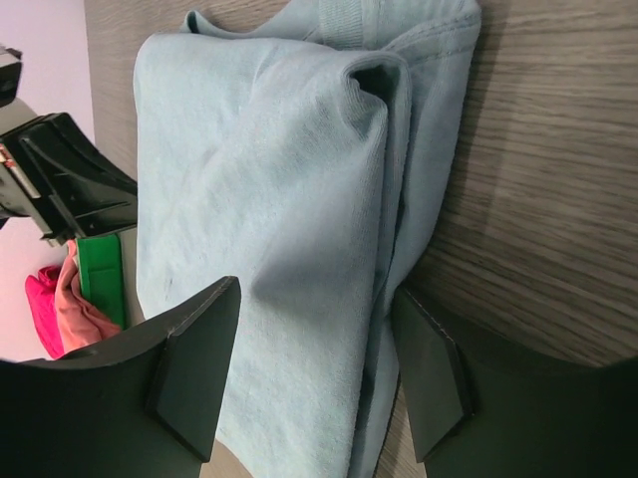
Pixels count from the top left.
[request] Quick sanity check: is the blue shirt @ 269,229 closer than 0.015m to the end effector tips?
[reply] no
